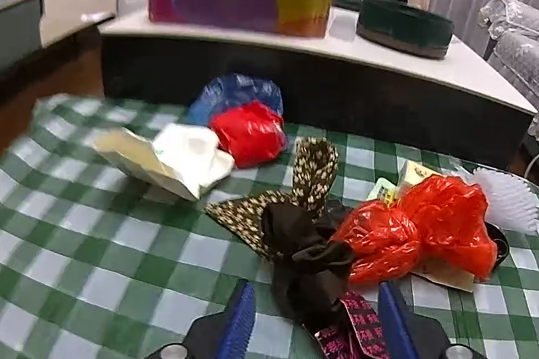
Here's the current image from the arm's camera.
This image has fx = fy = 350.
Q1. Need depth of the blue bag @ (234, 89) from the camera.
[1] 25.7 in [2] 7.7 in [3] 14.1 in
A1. 3

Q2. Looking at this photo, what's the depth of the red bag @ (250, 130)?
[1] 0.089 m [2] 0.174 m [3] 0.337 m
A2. 3

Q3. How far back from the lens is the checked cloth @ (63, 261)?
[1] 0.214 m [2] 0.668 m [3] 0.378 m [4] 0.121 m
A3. 1

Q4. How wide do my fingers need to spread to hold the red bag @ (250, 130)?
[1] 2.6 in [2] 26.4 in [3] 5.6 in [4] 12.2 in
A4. 1

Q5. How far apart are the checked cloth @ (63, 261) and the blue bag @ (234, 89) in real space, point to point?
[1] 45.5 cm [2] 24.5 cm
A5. 2

